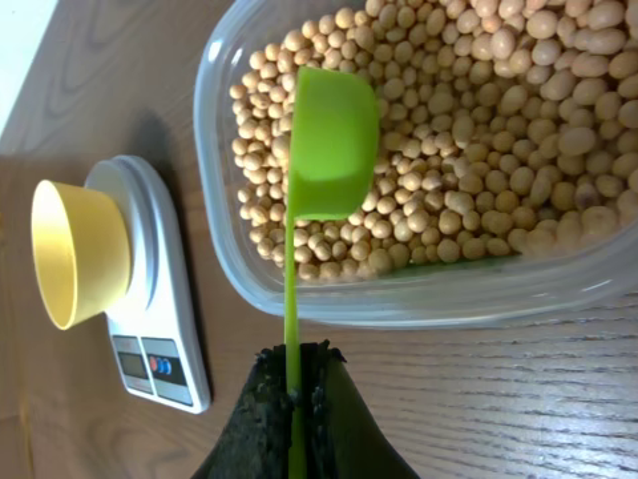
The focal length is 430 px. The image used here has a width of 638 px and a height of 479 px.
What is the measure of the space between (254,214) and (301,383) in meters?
0.10

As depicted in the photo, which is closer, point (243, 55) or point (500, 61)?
point (500, 61)

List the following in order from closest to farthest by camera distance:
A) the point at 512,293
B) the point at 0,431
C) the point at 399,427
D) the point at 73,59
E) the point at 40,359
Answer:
the point at 512,293, the point at 399,427, the point at 73,59, the point at 40,359, the point at 0,431

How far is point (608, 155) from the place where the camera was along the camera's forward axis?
0.357 ft

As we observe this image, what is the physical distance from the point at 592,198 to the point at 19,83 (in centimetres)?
84.9

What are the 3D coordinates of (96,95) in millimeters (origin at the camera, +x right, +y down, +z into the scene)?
(-244, -158, 451)

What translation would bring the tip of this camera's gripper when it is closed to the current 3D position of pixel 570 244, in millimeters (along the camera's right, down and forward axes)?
(68, -33, 13)

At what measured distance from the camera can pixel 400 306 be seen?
120 millimetres

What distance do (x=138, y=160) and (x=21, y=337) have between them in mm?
767

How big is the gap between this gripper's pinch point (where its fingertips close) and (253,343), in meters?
0.20

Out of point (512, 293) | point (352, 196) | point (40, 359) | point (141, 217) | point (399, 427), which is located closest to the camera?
point (512, 293)

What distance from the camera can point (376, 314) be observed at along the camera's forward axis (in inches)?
4.97

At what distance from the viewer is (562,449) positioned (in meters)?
0.16

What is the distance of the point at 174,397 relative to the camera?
0.35m

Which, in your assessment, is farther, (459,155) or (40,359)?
(40,359)

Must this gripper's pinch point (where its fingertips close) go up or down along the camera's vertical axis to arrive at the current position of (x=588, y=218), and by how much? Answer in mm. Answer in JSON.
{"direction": "up", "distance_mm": 39}

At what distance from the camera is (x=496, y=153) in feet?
0.43

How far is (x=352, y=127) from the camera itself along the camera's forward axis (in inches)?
4.86

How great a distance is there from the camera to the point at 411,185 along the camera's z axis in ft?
0.47

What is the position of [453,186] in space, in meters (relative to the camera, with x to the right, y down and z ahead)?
(0.042, -0.016, 0.138)

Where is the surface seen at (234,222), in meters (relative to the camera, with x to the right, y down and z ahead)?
(-0.035, -0.007, 0.176)

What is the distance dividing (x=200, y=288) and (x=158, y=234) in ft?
0.17

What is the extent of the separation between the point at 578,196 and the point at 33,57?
76.0 centimetres

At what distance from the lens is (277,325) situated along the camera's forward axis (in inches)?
10.62

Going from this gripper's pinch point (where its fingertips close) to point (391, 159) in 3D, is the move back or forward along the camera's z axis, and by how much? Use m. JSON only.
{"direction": "forward", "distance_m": 0.056}

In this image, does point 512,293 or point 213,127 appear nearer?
point 512,293
